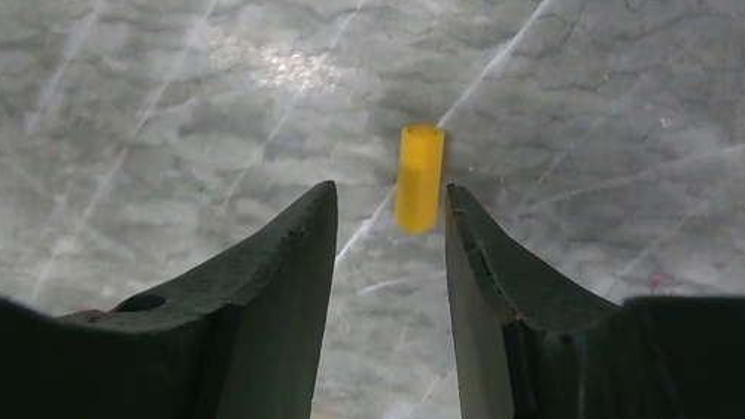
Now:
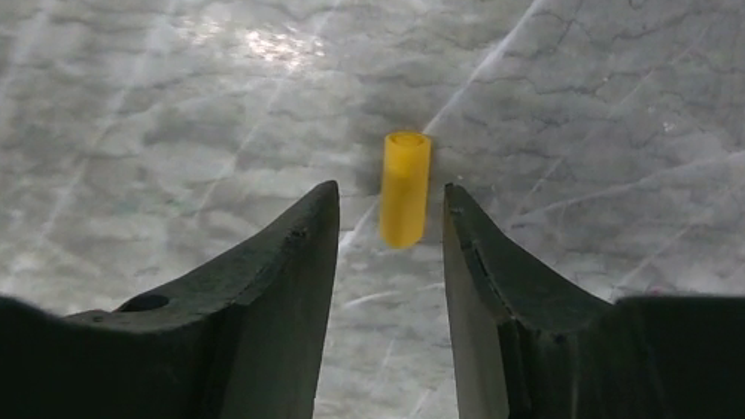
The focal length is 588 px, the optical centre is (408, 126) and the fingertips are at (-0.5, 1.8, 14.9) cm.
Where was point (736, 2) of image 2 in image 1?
[727, 6]
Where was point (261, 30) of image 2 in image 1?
[290, 30]
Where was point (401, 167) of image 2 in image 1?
[415, 158]
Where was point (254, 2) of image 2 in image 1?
[284, 4]
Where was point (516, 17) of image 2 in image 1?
[523, 19]
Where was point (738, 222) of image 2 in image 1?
[733, 215]
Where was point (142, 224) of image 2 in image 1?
[174, 210]
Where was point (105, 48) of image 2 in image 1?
[148, 45]
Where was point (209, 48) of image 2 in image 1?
[242, 46]
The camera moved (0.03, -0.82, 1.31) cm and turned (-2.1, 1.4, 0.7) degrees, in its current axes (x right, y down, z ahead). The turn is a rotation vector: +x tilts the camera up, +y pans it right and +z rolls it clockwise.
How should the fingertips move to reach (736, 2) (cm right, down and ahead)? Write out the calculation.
Match in image 1: (727, 6)
Lens distortion: small
With the camera's turn undone = (727, 6) rotated by (2.1, -1.4, -0.7) degrees = (710, -19)
Disparity in x = 710 - 736 = -26 px
Pixels from centre = 710 - 408 = 302 px
Depth = (focal length * move right - pixels from centre * move ahead) / disparity = (588 * 0.03 - 302 * 1.31) / (-26) = (17.64 - 395.62) / (-26) = -377.98 / (-26) = 14.5 cm
Right of the camera = (x - centre x) * depth / focal length = (736 - 408) * 14.5 / 588 = 8.1 cm
Down from the camera = (y - centre y) * depth / focal length = (2 - 126) * 14.5 / 588 = -3.1 cm
From the fingertips = (right, down, depth) - fingertips = (8.1, -3.1, 14.5) - (-0.5, 1.8, 14.9) = (8.6, -4.9, -0.4) cm
Between the fingers? no
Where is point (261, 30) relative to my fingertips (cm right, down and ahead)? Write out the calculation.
Match in image 1: (290, 30)
Lens distortion: small
With the camera's turn undone = (290, 30) rotated by (2.1, -1.4, -0.7) degrees = (273, 9)
Disparity in y = 9 - 30 = -21 px
Pixels from centre = 9 - 126 = -117 px
Depth = (focal length * move down - pixels from centre * move ahead) / disparity = (588 * (-0.82) - (-117) * 1.31) / (-21) = (-482.16 - (-153.27)) / (-21) = -328.89 / (-21) = 15.7 cm
Right of the camera = (x - centre x) * depth / focal length = (261 - 408) * 15.7 / 588 = -3.9 cm
Down from the camera = (y - centre y) * depth / focal length = (30 - 126) * 15.7 / 588 = -2.6 cm
From the fingertips = (right, down, depth) - fingertips = (-3.9, -2.6, 15.7) - (-0.5, 1.8, 14.9) = (-3.4, -4.4, 0.8) cm
Between the fingers? no
